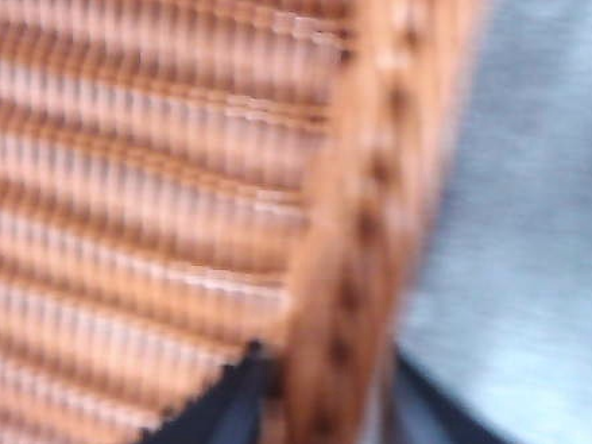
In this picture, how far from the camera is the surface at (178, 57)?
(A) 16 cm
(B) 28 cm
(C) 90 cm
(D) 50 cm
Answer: A
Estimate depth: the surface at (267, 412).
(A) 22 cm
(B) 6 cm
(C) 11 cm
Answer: C
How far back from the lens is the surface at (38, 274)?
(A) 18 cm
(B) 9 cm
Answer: A
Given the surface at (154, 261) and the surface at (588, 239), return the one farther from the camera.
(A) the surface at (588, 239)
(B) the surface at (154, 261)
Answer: B
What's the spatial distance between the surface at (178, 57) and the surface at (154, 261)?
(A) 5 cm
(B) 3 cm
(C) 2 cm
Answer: A
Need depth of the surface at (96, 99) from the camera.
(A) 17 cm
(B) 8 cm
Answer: A
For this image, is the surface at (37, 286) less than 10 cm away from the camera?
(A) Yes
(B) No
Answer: B
